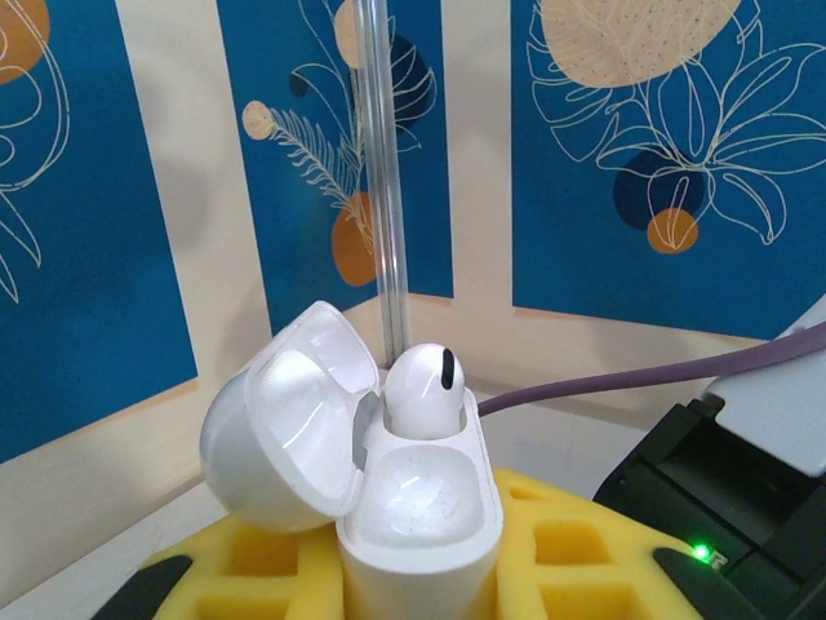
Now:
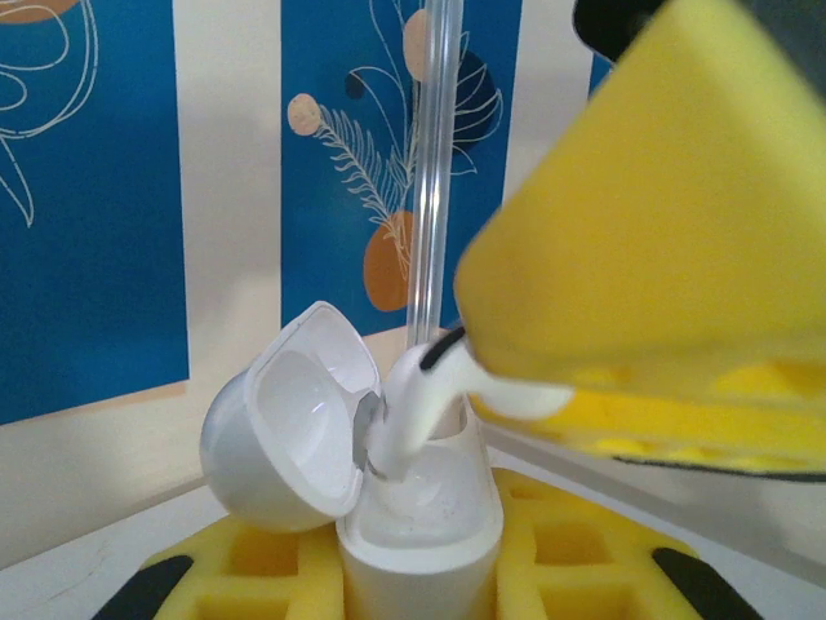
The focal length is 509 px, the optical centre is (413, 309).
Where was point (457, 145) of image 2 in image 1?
[400, 124]
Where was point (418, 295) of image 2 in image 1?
[385, 265]
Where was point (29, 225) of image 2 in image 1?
[38, 265]
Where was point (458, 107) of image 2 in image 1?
[395, 88]
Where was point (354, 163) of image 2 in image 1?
[309, 156]
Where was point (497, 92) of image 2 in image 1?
[429, 70]
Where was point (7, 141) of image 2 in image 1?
[6, 194]
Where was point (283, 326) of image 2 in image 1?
[270, 315]
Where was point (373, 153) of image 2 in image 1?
[324, 143]
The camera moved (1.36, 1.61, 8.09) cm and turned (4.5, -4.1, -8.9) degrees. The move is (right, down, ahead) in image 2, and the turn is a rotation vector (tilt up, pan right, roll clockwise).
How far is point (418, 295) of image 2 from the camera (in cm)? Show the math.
In image 1: (385, 265)
Lens distortion: small
With the camera's turn undone = (385, 265) rotated by (-4.5, 4.1, 8.9) degrees = (425, 304)
Parallax in y = 304 - 295 = 9 px, too small to triangulate
Depth ≈ 85.0 cm
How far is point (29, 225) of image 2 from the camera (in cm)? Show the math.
In image 1: (38, 265)
Lens distortion: small
With the camera's turn undone = (38, 265) rotated by (-4.5, 4.1, 8.9) degrees = (101, 255)
Parallax in x = 101 - 29 = 72 px
Pixels from centre = 101 - 413 = -312 px
Depth = (focal length · move right - pixels from centre · move ahead) / parallax = (509 · 1.36 - (-312) · 8.09) / 72 = (692.24 - (-2524.08)) / 72 = 3216.32 / 72 = 44.7 cm
